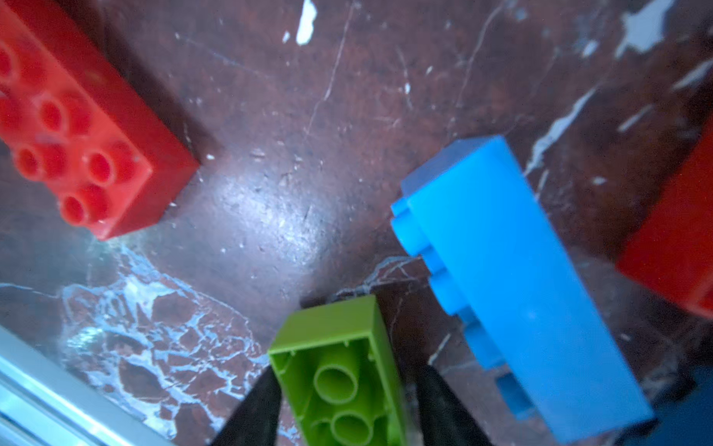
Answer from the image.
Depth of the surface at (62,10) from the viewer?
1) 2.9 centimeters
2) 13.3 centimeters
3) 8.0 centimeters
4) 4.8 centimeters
3

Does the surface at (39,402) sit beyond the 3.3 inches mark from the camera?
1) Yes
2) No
1

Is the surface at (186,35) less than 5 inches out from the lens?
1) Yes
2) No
1

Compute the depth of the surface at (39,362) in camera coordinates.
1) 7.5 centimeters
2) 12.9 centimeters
2

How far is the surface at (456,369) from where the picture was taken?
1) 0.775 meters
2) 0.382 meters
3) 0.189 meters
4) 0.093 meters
4

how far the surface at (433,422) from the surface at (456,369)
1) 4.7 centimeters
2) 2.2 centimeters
2

